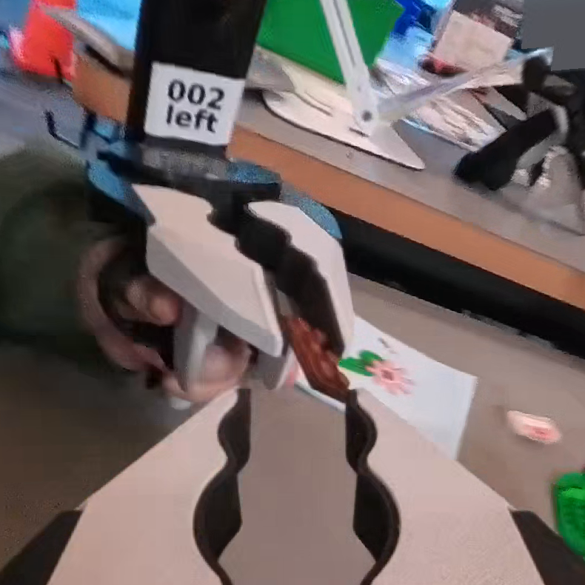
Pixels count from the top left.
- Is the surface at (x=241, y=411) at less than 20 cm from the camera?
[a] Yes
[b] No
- a
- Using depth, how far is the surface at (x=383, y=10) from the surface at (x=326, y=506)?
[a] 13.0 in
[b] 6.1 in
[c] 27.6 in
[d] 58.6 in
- c
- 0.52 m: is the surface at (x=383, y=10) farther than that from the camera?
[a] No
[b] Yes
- b
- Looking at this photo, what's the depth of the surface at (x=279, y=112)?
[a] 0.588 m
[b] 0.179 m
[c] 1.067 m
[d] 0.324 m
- a
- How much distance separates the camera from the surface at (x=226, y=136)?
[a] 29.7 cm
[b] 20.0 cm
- a
